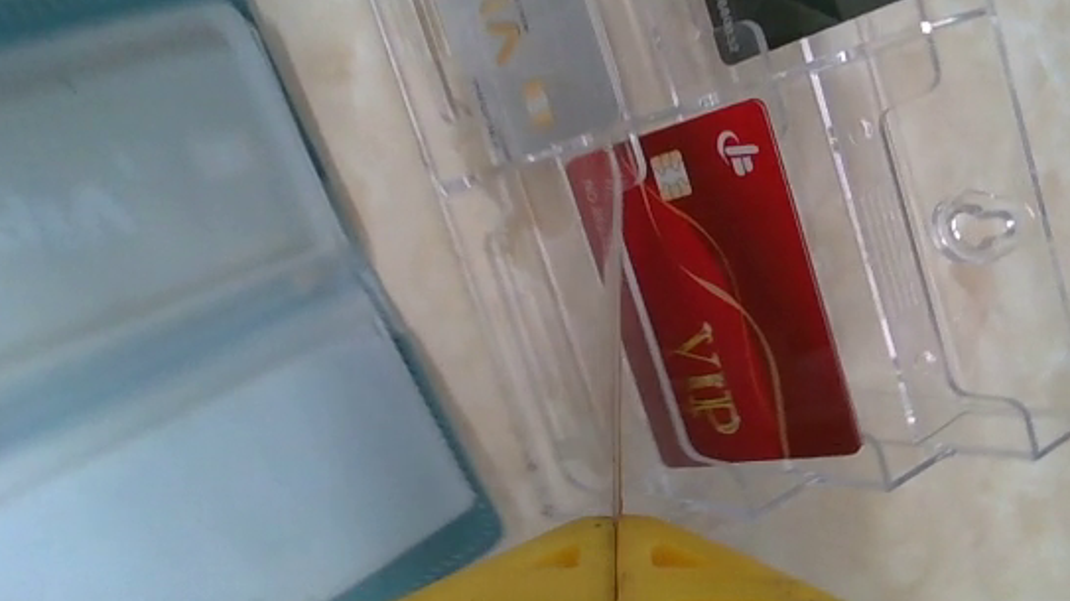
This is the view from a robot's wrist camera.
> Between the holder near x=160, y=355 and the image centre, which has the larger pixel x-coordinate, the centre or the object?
the centre
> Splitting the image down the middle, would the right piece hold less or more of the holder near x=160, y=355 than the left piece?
less
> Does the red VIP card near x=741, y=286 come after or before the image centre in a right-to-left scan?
before
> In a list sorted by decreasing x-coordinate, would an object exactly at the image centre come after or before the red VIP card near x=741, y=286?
after
